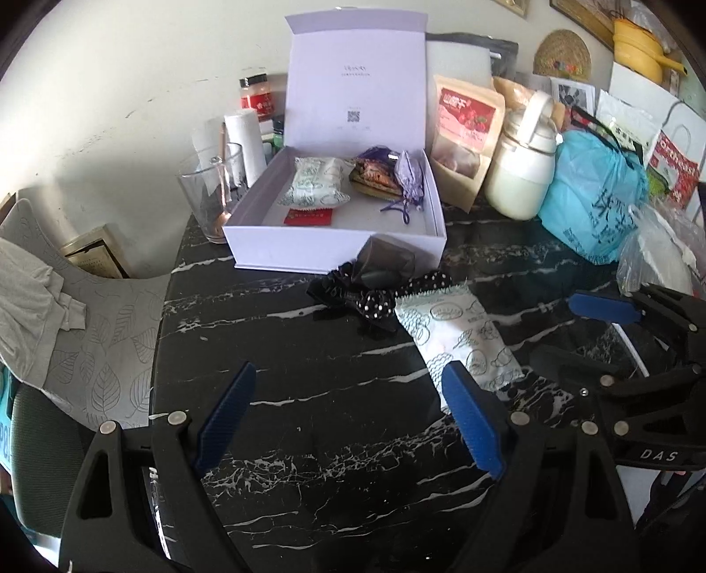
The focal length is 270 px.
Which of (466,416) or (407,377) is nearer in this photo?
(466,416)

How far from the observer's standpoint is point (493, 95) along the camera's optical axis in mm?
225

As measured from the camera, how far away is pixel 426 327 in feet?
0.67

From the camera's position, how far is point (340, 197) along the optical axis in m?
0.31

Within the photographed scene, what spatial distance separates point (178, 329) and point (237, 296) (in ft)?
0.25

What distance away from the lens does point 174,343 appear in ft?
0.76

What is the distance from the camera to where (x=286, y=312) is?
25.5 cm

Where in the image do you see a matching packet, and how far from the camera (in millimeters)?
(316, 187), 306 millimeters

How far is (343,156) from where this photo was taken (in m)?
0.39

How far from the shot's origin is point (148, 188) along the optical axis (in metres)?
0.55

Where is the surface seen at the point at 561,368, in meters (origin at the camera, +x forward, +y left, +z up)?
(0.100, -0.106, -0.042)

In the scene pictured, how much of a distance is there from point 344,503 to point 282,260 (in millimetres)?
233

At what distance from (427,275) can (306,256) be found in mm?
120

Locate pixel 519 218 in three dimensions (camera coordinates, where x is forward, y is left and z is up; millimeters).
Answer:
(339, -254, 99)

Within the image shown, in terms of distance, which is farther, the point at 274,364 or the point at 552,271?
the point at 552,271

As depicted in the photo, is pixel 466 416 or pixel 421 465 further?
pixel 421 465

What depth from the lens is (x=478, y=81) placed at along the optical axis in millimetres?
307

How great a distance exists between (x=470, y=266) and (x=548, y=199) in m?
0.20
